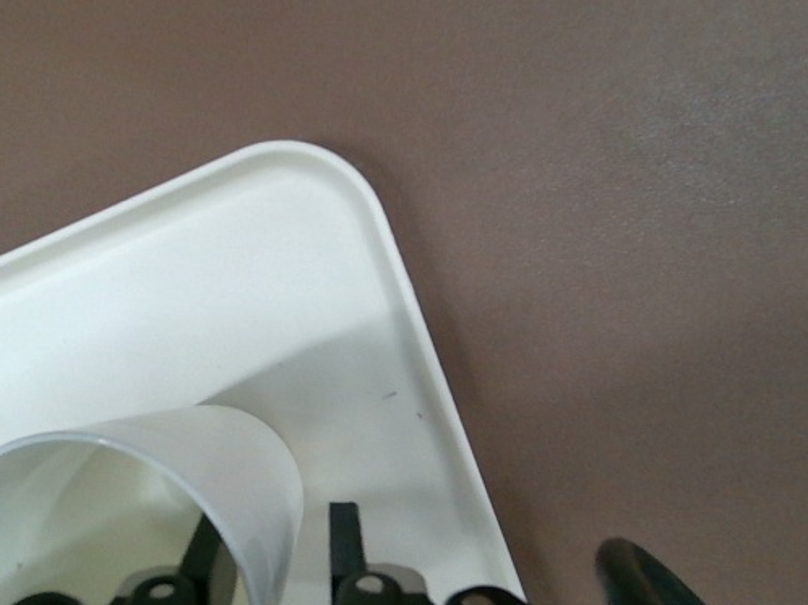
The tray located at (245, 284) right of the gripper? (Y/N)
N
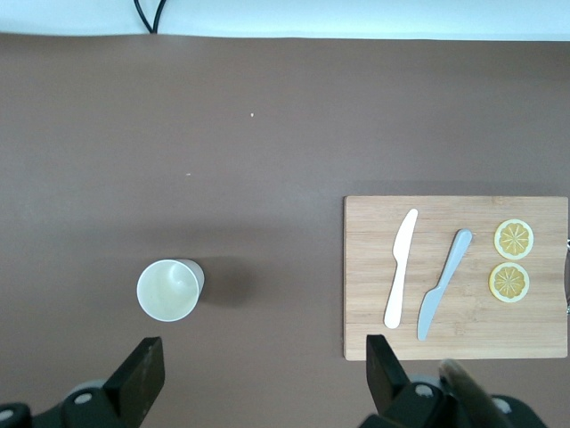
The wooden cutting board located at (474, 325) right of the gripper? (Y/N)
Y
